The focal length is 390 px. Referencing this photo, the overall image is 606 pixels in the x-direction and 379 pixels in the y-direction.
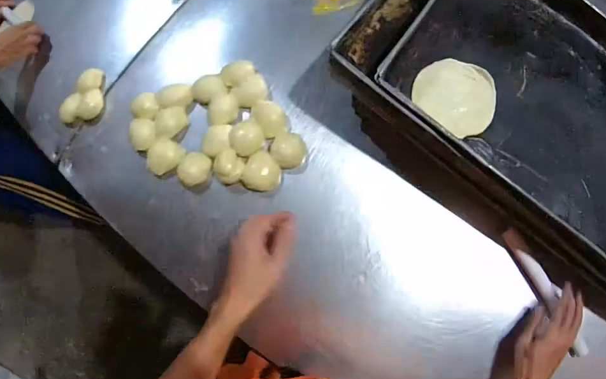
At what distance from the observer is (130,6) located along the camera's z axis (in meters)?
0.708

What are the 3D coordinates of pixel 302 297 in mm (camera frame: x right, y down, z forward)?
(-1, 159, 565)

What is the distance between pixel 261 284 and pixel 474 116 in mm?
370

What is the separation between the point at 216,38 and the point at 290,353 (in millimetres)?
551

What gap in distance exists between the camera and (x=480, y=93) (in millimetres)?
519

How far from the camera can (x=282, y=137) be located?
0.598 metres

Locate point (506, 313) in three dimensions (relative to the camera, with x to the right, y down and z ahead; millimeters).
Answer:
(323, 200, 542)

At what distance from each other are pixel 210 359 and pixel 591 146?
62.1 centimetres

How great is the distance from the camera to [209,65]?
64.7 cm

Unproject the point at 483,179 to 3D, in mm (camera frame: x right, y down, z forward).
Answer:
(238, -12, 479)

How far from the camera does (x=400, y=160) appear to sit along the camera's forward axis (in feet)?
1.871

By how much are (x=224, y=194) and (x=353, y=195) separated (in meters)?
0.196

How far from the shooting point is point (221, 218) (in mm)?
593

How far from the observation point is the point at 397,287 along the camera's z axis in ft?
1.838

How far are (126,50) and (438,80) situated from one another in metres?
0.569

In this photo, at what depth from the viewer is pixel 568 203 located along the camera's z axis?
0.476 meters

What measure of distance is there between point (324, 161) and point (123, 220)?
1.132 ft

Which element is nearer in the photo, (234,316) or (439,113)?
(234,316)

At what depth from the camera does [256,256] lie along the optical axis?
47.5 centimetres
